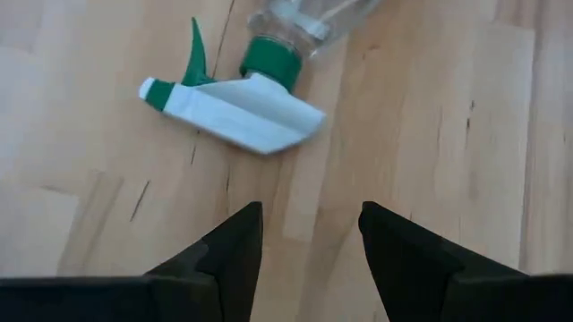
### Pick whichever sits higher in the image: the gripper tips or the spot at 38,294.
The gripper tips

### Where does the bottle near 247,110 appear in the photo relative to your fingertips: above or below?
Above

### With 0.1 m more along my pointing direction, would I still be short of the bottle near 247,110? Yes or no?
No

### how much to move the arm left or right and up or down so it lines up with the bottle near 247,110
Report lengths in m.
0.034 to the left and 0.027 up

